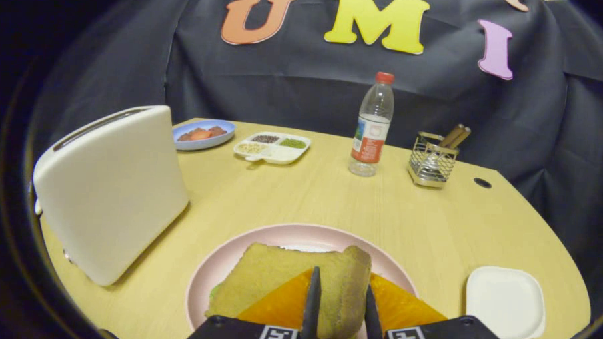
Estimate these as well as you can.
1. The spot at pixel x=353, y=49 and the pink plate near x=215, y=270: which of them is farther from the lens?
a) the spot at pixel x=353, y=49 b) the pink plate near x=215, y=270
a)
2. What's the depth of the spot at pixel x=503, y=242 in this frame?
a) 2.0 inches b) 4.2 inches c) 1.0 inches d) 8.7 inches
d)
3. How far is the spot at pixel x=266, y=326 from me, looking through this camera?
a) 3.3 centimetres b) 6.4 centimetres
b)
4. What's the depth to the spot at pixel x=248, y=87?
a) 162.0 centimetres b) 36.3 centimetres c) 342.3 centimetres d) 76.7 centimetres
d)
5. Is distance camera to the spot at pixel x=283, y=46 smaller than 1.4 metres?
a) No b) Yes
b)
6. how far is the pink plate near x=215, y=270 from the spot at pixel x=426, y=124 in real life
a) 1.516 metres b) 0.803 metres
b)
